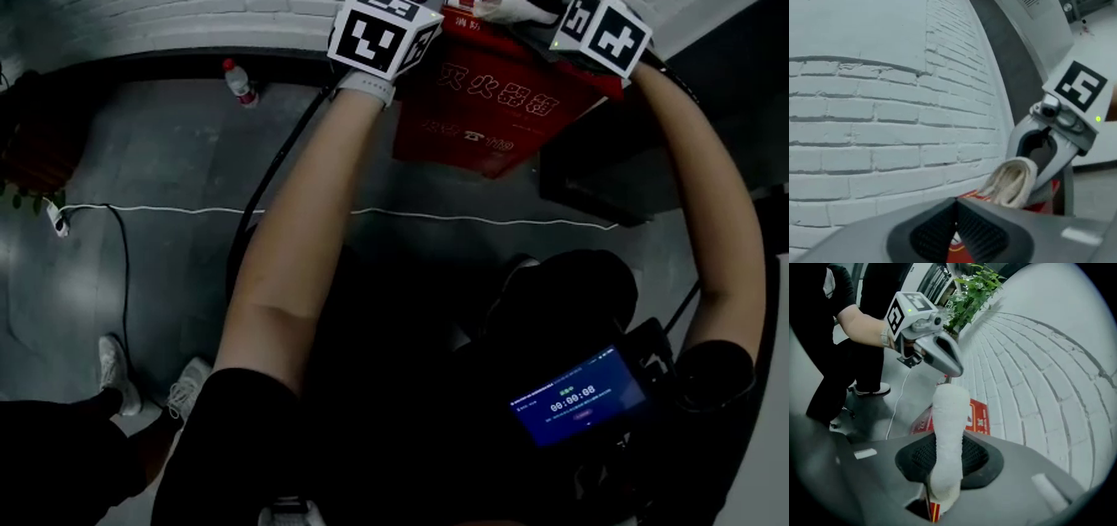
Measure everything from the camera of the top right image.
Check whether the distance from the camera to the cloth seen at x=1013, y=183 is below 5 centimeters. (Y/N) N.
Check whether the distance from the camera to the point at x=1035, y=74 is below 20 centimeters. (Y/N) N.
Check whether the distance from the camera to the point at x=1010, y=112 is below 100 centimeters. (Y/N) Y.
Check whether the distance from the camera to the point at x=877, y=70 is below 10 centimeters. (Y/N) N.
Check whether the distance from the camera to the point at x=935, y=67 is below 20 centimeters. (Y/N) N.
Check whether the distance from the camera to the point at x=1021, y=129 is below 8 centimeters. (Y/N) N.
